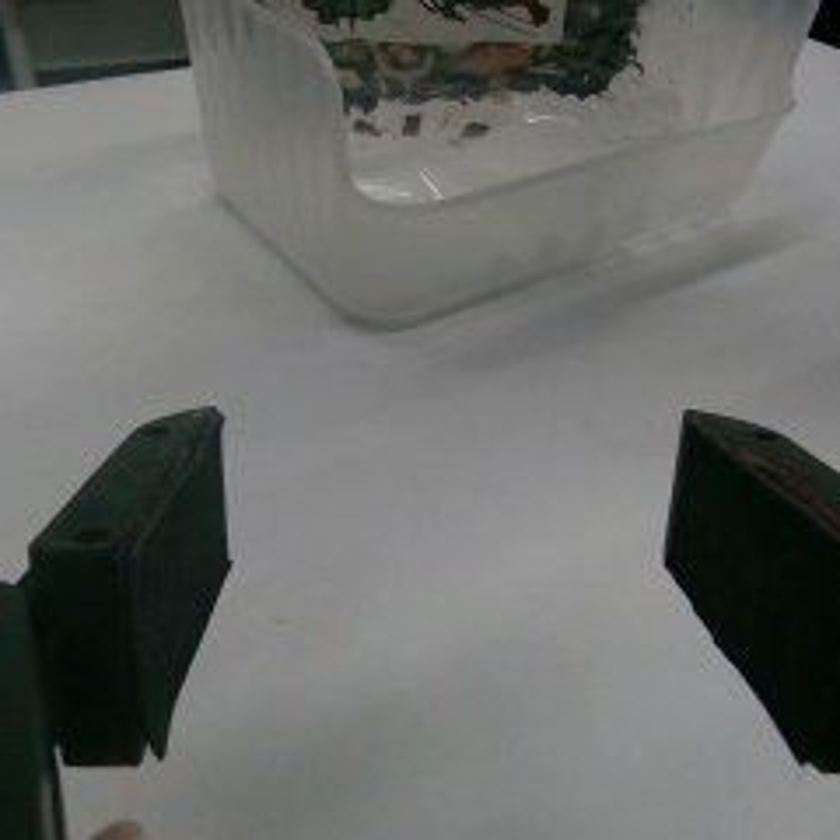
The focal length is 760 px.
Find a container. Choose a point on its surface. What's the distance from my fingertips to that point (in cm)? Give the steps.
Where the fingertips would meet: at (439, 471), depth ~ 11.4 cm
Container: at (421, 211), depth ~ 23.0 cm
Forward = object depth - fingertip depth = 23.0 - 11.4 = 11.6 cm
Right of the fingertips ~ 0.5 cm
Down from the fingertips ~ -7.1 cm
Distance = sqrt(forward**2 + right**2 + down**2) = sqrt(11.6**2 + 0.5**2 + (-7.1)**2) = 13.6 cm
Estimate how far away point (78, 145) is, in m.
0.35
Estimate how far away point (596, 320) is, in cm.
28.3
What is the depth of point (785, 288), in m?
0.31
